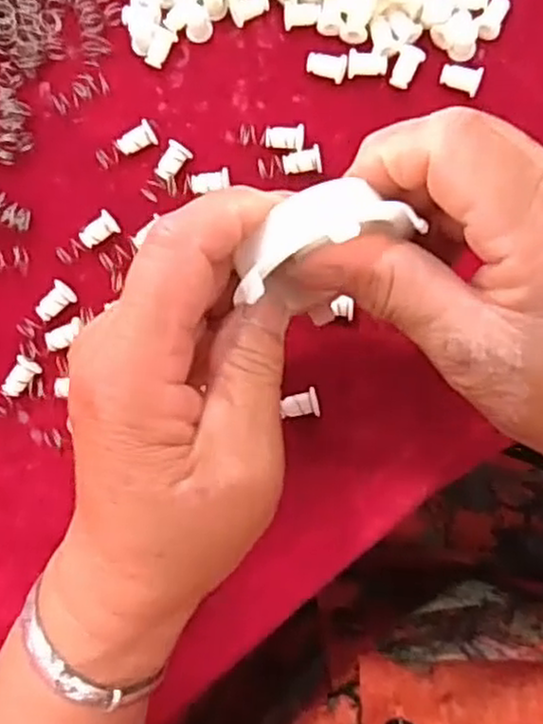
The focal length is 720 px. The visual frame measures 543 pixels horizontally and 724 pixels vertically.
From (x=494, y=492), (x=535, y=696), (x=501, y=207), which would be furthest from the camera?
(x=494, y=492)

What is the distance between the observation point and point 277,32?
0.306 meters

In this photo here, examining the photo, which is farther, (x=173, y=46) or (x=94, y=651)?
(x=173, y=46)

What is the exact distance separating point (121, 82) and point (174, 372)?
181 millimetres

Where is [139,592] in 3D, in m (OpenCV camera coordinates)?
(-0.036, 0.062, 0.200)

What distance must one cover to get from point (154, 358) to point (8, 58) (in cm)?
20.1

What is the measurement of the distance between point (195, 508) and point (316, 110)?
0.187 m

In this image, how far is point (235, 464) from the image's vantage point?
7.55 inches

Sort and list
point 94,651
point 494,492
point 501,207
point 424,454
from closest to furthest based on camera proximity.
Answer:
point 501,207, point 94,651, point 424,454, point 494,492

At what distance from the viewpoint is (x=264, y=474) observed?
0.645 ft

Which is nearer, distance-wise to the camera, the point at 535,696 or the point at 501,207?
the point at 501,207

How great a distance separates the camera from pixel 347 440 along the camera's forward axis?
0.297 metres

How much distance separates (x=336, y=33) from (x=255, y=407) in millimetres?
188

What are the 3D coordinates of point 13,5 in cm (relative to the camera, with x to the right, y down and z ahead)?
(-11.1, -15.4, 29.7)

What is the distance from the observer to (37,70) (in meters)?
0.309

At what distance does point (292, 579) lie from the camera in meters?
0.291

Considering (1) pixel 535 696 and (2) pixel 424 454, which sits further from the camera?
(2) pixel 424 454

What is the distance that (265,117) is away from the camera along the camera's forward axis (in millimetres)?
304

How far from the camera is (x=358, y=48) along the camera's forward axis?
0.300 meters

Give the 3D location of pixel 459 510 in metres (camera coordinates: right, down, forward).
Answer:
(0.112, 0.088, 0.448)

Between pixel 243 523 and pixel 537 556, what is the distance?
0.263m

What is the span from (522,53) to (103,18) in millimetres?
181

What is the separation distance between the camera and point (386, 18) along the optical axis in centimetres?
29.9
